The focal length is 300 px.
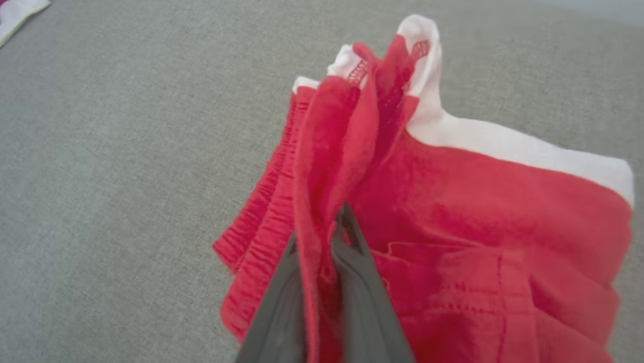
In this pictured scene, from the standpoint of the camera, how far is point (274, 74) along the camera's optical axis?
199 mm

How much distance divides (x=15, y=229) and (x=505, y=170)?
302 millimetres

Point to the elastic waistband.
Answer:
(264, 215)

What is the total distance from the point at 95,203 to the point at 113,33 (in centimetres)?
14.7

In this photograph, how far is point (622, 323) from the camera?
0.376ft

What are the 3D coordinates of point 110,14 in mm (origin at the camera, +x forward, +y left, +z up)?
(259, 178, 140)

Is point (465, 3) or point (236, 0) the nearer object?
point (465, 3)

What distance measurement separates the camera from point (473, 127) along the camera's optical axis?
15.1cm

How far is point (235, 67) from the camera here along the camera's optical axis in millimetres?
207

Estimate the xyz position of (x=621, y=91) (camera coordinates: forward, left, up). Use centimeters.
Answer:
(15.8, -17.1, 5.2)

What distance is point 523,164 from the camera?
13.7 centimetres

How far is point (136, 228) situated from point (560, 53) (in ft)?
0.909

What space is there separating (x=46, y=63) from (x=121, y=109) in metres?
0.109

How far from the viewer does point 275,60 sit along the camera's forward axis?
0.669ft

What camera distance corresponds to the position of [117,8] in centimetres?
26.1

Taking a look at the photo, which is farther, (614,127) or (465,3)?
(465,3)

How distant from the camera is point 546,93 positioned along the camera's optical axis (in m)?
0.164

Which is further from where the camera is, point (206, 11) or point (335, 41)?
point (206, 11)
